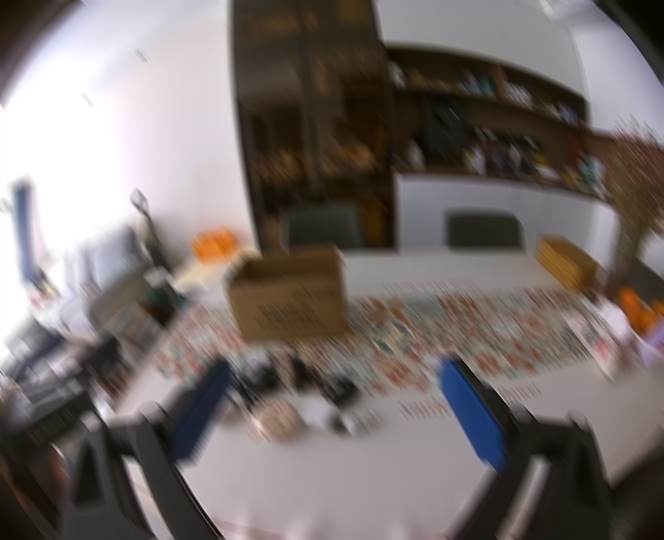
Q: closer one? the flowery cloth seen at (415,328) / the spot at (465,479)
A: The spot at (465,479).
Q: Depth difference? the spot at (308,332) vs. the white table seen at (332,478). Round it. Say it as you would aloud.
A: Twenty-four centimetres.
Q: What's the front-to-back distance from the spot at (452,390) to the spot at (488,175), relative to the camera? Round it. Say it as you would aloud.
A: One hundred five centimetres.
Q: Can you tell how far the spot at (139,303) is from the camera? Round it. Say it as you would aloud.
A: One hundred seventy-three centimetres.
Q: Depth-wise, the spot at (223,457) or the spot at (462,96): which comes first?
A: The spot at (223,457).
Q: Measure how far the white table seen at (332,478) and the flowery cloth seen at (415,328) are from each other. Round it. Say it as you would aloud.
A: Thirty-six centimetres.
